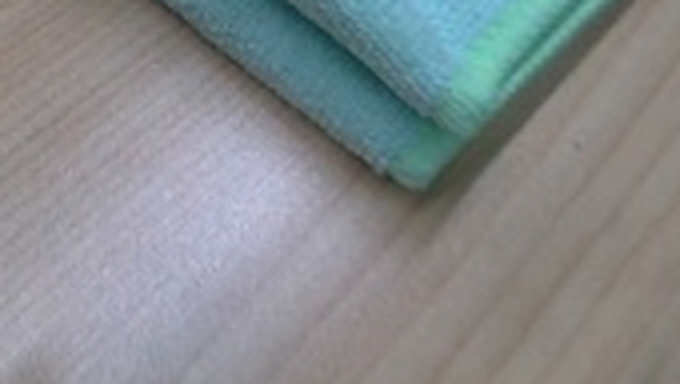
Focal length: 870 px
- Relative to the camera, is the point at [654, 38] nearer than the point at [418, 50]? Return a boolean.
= False
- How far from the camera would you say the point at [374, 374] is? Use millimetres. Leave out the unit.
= 143
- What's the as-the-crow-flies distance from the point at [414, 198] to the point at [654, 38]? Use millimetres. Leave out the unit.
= 60
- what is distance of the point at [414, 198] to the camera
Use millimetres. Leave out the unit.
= 156
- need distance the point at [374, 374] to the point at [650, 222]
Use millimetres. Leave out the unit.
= 56
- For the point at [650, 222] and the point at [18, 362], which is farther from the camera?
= point at [650, 222]
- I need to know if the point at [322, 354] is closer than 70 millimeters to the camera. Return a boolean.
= False
